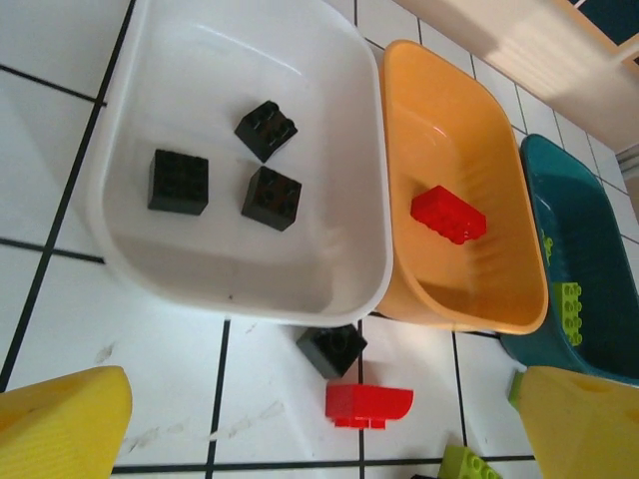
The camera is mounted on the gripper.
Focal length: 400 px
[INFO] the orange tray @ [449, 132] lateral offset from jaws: Right: 14 cm.
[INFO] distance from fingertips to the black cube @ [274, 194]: 18 cm.
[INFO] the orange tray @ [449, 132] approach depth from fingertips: 36 cm.
